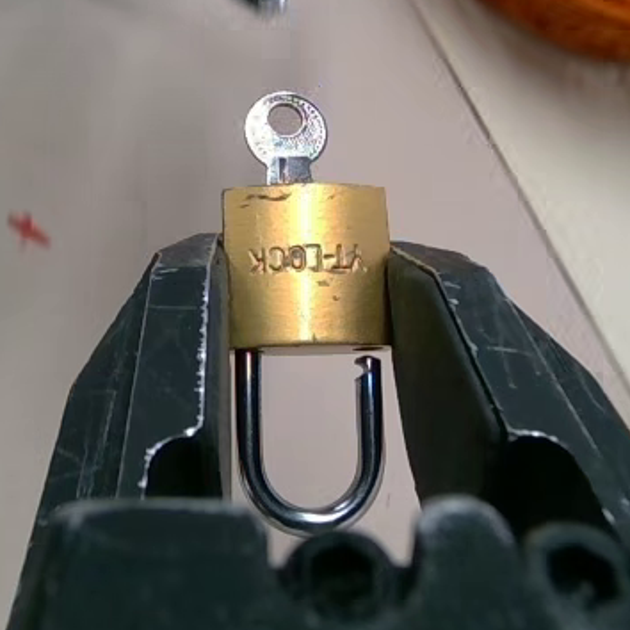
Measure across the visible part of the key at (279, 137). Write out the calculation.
True span: about 1.3 cm
Edge pixels: (246, 137), (326, 137)
Span in the image = 326 - 246 = 80 px
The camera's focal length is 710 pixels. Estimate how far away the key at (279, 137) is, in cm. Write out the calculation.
Distance = focal length * true span / span in the image = 710 * 1.3 / 80 = 11.5 cm
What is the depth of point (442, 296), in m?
0.079
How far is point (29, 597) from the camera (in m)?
0.046
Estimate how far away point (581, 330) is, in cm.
29.2
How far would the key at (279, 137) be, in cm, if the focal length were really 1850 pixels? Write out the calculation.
Distance = focal length * true span / span in the image = 1850 * 1.3 / 80 = 30.1 cm
